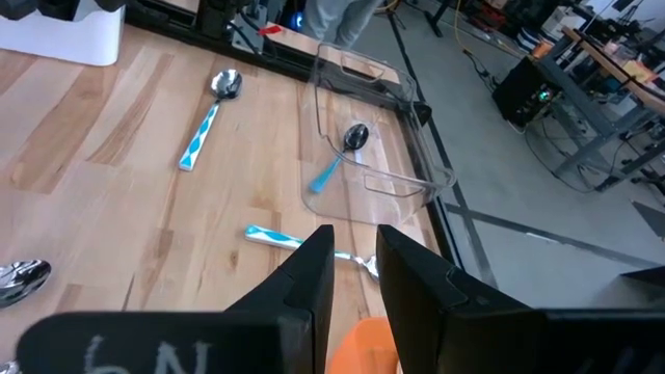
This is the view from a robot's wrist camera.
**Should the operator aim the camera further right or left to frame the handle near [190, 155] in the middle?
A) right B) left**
B

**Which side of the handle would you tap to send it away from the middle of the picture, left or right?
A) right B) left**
A

